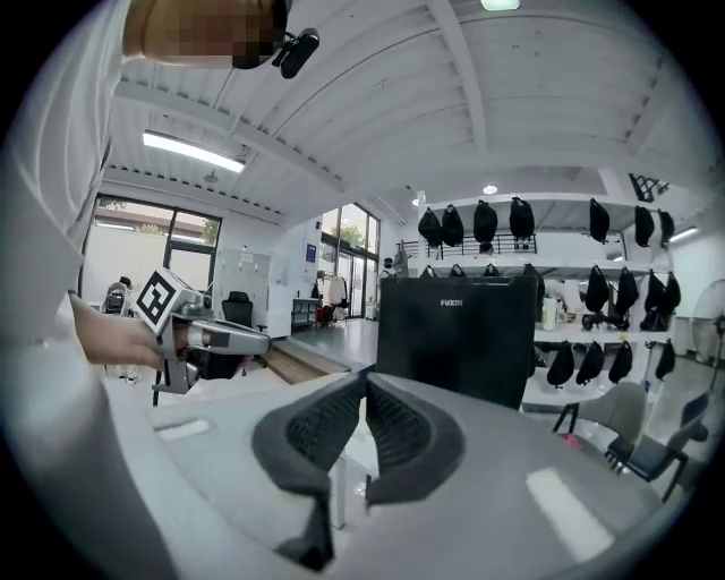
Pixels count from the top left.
Along the viewing direction, how far away is the surface at column 290, row 289?
a) 11.0 feet b) 6.1 feet
a
Estimate the distance between the camera and the surface at column 474, row 206.
a) 1.9 feet b) 3.2 feet
b
Which is the closer of the two, the surface at column 342, row 307 or the surface at column 352, row 354?
a) the surface at column 352, row 354 b) the surface at column 342, row 307
a
The surface at column 352, row 354 is how far from the surface at column 442, row 148?
a) 10.0 feet b) 16.7 feet
a
